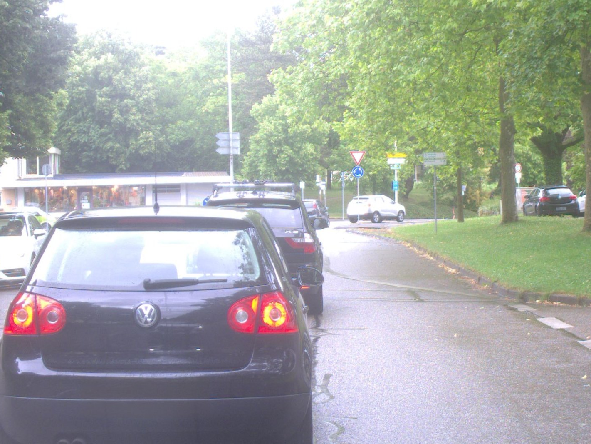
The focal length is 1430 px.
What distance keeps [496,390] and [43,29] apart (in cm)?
1709

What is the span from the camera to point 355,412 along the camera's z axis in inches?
404

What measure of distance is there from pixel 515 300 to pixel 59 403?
15.8 metres

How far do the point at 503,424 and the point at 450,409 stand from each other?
2.49ft

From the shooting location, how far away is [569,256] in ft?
97.2

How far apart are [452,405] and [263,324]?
3849 mm

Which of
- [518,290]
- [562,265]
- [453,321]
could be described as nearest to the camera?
[453,321]

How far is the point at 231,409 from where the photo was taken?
23.3 feet

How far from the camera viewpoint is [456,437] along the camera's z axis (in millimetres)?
9261

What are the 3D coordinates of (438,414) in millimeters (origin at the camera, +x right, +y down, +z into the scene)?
(1027, 1366, 10202)

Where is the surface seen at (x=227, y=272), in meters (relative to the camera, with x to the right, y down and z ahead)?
(-0.37, 0.27, 7.74)

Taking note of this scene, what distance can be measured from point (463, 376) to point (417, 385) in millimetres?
745

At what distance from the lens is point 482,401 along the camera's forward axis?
10.8 meters

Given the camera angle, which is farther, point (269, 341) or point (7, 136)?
point (7, 136)

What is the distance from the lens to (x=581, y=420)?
391 inches

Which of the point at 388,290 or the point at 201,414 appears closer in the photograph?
the point at 201,414

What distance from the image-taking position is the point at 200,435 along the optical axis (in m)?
7.05

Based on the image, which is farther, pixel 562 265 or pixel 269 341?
pixel 562 265

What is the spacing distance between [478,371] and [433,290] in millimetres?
11624

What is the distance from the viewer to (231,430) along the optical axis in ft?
23.4

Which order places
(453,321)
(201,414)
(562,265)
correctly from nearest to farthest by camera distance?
1. (201,414)
2. (453,321)
3. (562,265)

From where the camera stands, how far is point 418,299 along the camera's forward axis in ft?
72.3

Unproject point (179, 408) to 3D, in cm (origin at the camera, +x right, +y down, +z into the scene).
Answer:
(-58, 92, 707)
